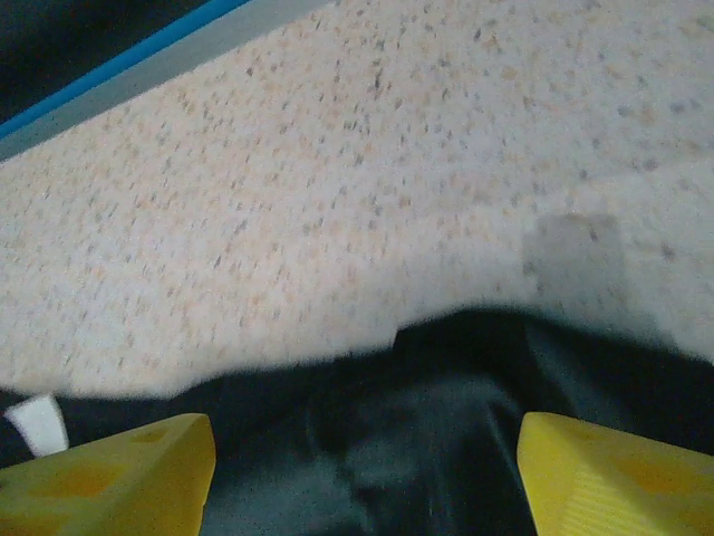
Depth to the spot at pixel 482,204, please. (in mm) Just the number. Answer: 141
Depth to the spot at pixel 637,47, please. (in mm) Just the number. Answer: 121
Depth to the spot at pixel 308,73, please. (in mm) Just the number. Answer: 165
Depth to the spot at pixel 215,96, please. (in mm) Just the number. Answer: 184
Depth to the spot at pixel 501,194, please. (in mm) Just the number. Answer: 138
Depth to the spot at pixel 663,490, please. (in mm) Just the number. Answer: 62
